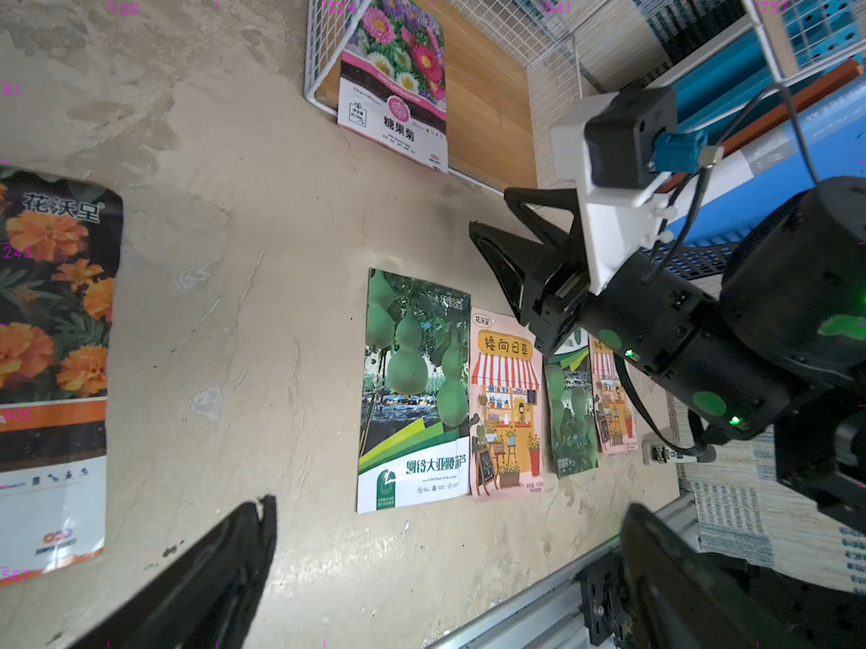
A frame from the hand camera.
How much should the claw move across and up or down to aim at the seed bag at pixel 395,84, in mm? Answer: 45 to the left, 115 up
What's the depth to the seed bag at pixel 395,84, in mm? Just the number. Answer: 332
